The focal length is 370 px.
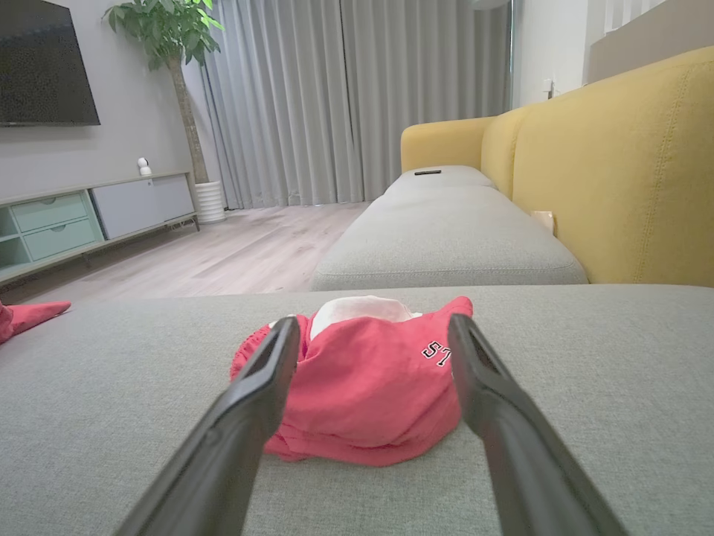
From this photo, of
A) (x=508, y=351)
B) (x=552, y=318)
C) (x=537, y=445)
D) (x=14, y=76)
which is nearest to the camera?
(x=537, y=445)

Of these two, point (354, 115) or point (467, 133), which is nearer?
point (467, 133)

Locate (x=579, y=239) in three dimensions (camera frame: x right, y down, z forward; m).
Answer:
(0.487, -0.063, 0.792)

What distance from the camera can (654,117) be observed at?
0.545 m

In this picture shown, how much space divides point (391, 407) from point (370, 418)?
0.015 m

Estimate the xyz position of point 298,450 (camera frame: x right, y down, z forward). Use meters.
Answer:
(-0.038, 0.118, 0.229)

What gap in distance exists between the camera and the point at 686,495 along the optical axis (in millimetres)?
186

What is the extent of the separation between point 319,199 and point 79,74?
223.7cm

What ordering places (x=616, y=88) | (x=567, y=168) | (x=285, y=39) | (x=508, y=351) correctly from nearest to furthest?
1. (x=508, y=351)
2. (x=616, y=88)
3. (x=567, y=168)
4. (x=285, y=39)

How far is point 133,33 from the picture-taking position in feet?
9.938

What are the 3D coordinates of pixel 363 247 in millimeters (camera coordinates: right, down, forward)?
(14, -45, 828)

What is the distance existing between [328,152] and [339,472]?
13.094ft

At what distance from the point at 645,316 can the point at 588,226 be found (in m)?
0.424

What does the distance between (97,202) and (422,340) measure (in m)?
2.641

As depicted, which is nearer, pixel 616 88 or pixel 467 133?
pixel 616 88

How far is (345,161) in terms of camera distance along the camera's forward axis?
3.971m

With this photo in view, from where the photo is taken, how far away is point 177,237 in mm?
3117

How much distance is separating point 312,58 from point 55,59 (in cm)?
212.8

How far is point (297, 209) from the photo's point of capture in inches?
153.61

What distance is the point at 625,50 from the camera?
1243 mm

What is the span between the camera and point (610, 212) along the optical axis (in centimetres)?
65.1

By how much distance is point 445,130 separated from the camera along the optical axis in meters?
2.844

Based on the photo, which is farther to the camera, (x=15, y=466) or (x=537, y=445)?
(x=15, y=466)
